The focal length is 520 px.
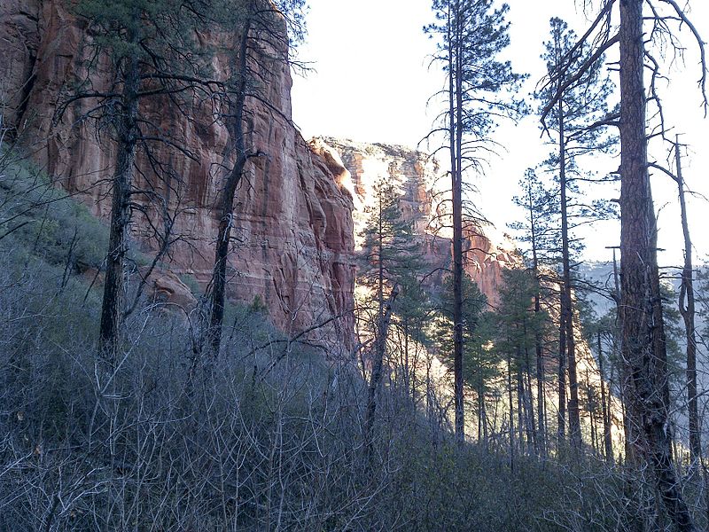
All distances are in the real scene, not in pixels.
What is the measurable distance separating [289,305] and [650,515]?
23.9 metres

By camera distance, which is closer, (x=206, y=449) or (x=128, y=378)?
(x=206, y=449)

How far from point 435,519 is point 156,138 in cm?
672

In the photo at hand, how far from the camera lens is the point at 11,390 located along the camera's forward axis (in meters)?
5.50

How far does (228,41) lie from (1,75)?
7522mm

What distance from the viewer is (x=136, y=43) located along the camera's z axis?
812cm

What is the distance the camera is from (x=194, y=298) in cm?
1664

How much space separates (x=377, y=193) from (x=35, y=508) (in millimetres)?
31502

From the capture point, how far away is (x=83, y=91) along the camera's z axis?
27.7ft

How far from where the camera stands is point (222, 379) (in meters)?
6.18

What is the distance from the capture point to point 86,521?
415 centimetres

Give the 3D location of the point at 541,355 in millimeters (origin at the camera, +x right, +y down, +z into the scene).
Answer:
(8250, 3920, 22891)

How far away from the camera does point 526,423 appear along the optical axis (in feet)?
29.9

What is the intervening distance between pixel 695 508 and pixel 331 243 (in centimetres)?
3081

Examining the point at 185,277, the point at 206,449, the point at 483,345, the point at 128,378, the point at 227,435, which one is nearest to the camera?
the point at 206,449

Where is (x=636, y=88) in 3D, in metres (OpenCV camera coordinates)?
(3.54, -2.23, 6.52)

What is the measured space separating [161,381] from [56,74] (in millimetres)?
18414

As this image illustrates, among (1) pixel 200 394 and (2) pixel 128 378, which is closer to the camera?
(1) pixel 200 394

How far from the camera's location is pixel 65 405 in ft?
19.1

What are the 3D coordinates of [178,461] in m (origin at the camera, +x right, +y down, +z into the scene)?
(-1.64, 1.82, 4.86)

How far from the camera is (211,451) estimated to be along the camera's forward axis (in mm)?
4609

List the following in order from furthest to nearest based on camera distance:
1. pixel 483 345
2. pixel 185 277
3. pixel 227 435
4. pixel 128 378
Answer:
1. pixel 483 345
2. pixel 185 277
3. pixel 128 378
4. pixel 227 435

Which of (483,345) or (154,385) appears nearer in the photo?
(154,385)
